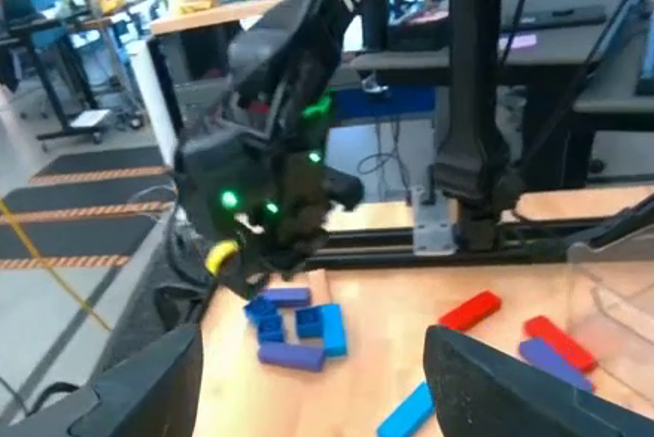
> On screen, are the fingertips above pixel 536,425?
Yes.
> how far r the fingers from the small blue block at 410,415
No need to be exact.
15 in in a straight line.
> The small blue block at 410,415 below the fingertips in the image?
Yes.
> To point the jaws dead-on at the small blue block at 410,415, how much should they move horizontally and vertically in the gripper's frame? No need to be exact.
Move 5 in to the right and 9 in down.
